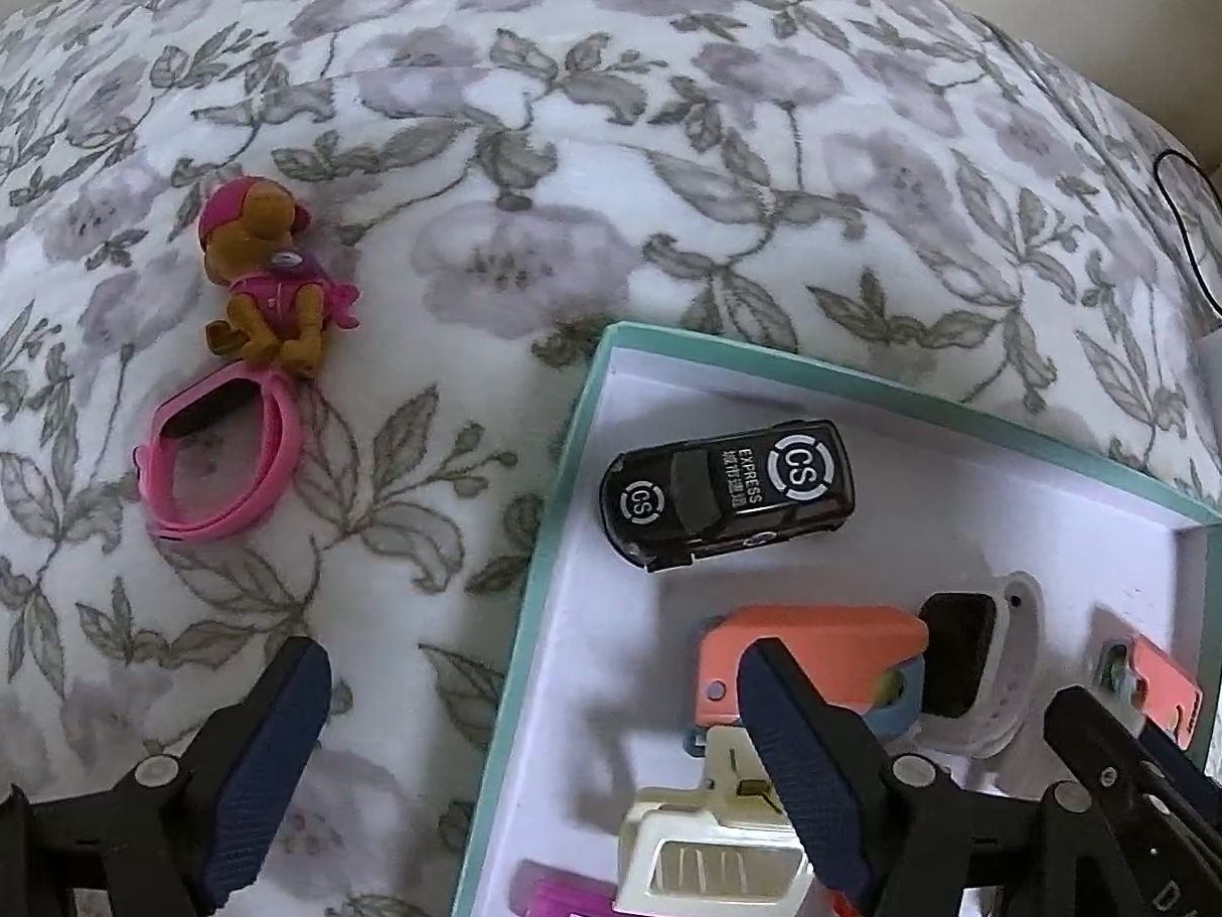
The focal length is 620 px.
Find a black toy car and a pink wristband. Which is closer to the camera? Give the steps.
Black toy car: pixel (724, 491), depth ≈ 15.4 cm
Pink wristband: pixel (220, 456), depth ≈ 19.5 cm
Depths: 15.4 < 19.5
Closer: black toy car
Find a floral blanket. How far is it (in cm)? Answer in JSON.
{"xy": [492, 124], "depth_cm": 21.4}
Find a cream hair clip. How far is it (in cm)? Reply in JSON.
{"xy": [719, 859], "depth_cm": 13.1}
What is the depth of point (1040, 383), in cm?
18.4
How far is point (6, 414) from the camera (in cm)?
20.7
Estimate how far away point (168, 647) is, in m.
0.182
